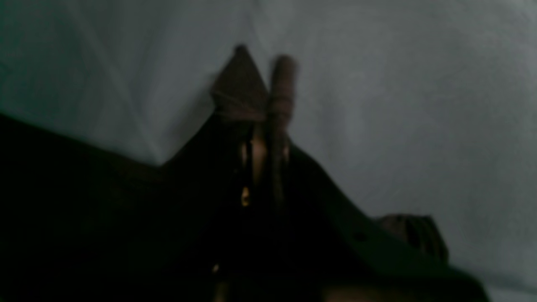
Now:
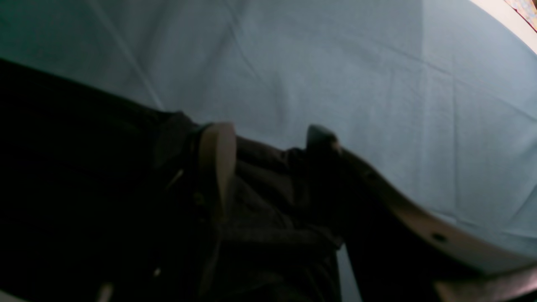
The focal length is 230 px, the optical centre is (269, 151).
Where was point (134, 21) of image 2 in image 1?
[126, 40]
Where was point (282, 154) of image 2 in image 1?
hidden
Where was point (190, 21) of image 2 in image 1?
[192, 22]
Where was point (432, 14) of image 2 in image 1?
out of view
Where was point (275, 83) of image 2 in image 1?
[320, 100]
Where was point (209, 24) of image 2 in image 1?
[218, 20]
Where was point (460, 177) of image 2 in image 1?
out of view
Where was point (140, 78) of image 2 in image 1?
[134, 119]
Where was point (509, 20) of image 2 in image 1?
out of view
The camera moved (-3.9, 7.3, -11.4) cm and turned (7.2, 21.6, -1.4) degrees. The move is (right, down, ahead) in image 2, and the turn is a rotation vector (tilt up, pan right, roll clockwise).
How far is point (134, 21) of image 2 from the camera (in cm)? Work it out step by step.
In image 1: (126, 40)
Lens distortion: small
Without the rotation = (126, 40) rotated by (-7.2, -21.6, 1.4) degrees = (-19, 32)
Parallax in x = -19 - 134 = -153 px
Pixels from centre = -19 - 269 = -288 px
Depth = (focal length * move right - pixels from centre * move ahead) / parallax = (230 * (-3.9) - (-288) * (-11.4)) / (-153) = (-897 - 3283.2) / (-153) = -4180.2 / (-153) = 27.3 cm
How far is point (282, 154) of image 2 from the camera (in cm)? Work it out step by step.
In image 1: hidden, so can't triangulate
Depth by eye ≈ 26.9 cm
